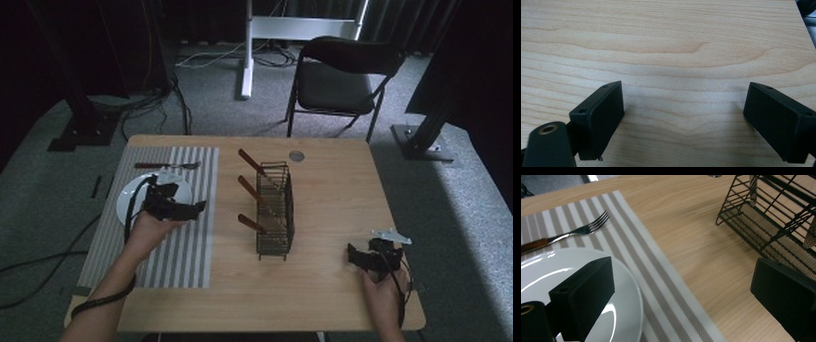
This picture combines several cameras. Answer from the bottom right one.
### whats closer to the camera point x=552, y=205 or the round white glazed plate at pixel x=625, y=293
The round white glazed plate at pixel x=625, y=293.

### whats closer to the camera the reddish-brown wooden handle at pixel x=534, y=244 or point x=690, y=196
The reddish-brown wooden handle at pixel x=534, y=244.

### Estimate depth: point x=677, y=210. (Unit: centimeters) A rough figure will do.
Around 31 centimeters.

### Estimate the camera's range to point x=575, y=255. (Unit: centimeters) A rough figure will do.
Around 22 centimeters.

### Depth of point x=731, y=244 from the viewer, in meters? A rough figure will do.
Around 0.27 meters.

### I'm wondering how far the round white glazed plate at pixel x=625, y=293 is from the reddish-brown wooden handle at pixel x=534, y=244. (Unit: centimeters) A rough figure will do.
Around 17 centimeters.

